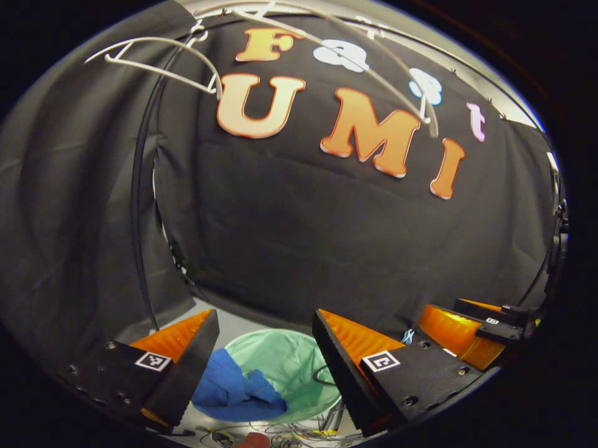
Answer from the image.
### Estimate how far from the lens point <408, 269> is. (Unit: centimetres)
85 centimetres.

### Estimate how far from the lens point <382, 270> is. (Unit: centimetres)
85 centimetres.

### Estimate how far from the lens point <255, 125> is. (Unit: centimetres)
64 centimetres.

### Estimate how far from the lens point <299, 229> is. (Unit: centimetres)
79 centimetres.

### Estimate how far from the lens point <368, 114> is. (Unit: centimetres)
59 centimetres.

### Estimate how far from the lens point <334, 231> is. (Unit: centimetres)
79 centimetres.

